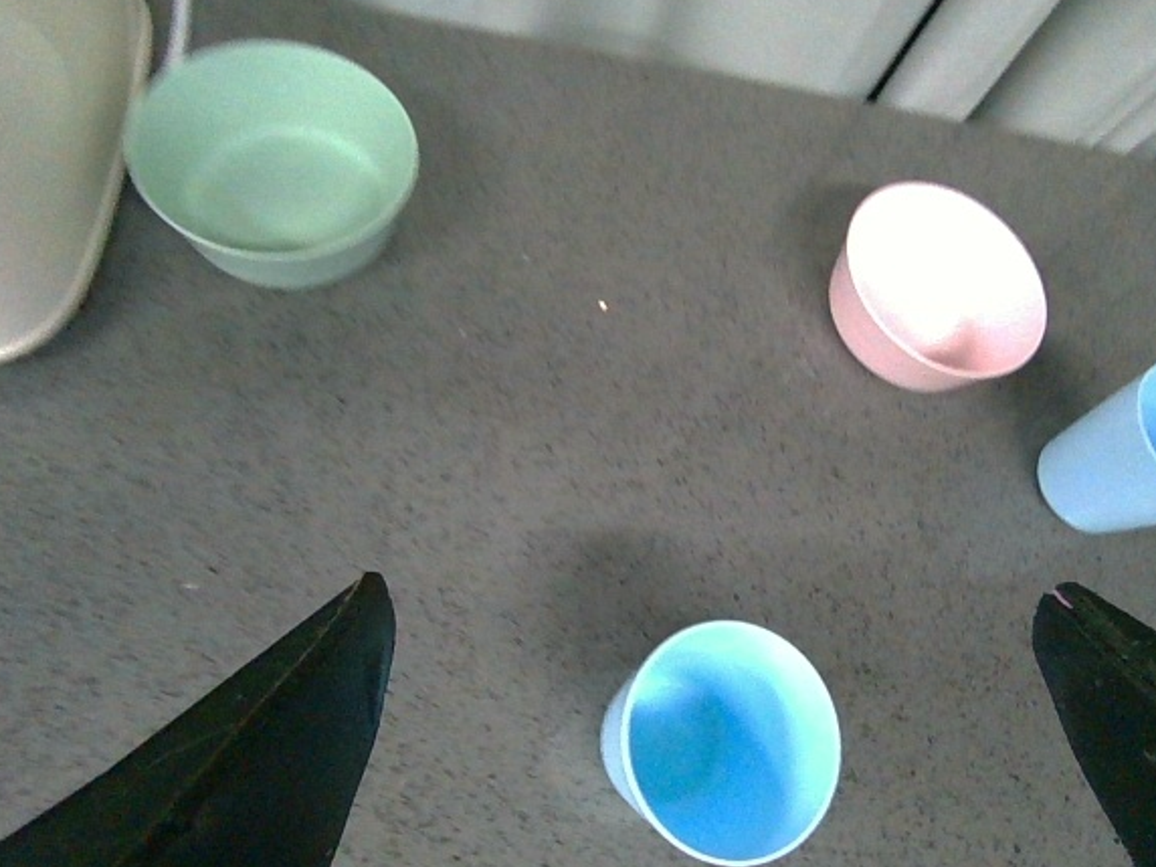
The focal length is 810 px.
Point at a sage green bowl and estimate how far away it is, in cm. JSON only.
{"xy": [269, 148], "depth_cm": 39.4}
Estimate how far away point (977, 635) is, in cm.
39.5
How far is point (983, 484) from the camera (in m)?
0.432
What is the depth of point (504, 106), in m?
0.453
